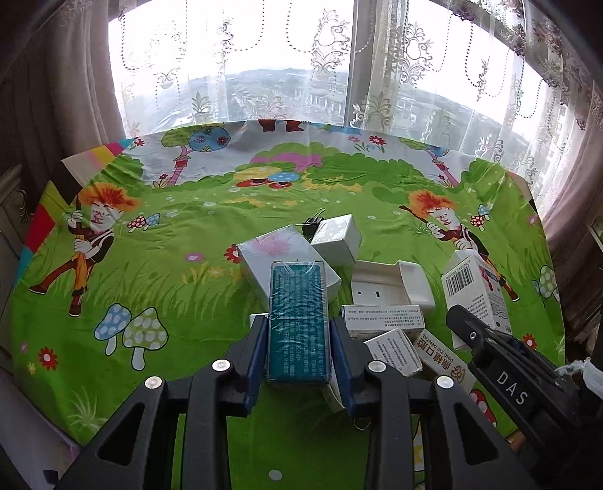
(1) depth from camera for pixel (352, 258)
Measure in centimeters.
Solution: Roughly 22.8 cm from the viewpoint.
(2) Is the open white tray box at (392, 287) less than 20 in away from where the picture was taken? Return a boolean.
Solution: True
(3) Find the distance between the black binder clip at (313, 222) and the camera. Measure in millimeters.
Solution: 273 mm from the camera.
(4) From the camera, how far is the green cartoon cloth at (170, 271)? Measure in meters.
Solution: 0.240 m, roughly.
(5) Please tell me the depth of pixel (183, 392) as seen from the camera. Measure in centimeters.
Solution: 6.3 cm, roughly.
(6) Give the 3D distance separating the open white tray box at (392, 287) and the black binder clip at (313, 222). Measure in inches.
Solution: Somewhere around 4.6 in.
